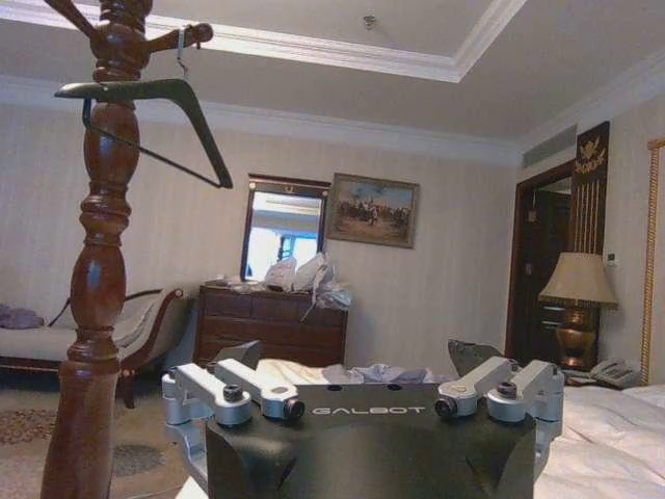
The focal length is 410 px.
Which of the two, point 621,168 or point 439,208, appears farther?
point 439,208

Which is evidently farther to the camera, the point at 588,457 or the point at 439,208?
the point at 439,208

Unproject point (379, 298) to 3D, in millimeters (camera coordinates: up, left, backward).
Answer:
(-403, -415, -3760)

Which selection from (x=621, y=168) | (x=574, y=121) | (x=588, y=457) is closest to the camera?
(x=588, y=457)

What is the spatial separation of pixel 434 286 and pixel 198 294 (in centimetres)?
208.7

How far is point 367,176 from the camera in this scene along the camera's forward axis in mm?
3819

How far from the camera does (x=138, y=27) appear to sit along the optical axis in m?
0.685

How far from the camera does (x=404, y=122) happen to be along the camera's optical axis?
3707 millimetres

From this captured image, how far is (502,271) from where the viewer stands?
12.754 feet

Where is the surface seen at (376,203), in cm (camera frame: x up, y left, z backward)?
(47.9, -39.1, -380.5)

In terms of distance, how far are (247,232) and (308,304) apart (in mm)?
907

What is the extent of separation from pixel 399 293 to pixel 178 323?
192.4 cm

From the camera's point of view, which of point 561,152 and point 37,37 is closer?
point 37,37

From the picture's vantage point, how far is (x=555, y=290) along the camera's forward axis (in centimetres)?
255.6

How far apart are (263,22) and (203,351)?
2352 millimetres

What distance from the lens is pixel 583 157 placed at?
2.959m

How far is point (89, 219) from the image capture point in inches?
25.39

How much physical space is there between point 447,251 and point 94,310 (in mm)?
3513

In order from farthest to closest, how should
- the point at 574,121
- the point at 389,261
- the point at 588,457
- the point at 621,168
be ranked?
the point at 389,261
the point at 574,121
the point at 621,168
the point at 588,457

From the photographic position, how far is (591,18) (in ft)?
7.072

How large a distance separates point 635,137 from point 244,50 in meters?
2.575

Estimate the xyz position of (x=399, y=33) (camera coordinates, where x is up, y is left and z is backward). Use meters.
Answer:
(1.428, -0.420, -2.628)

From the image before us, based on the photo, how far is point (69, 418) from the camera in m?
0.636
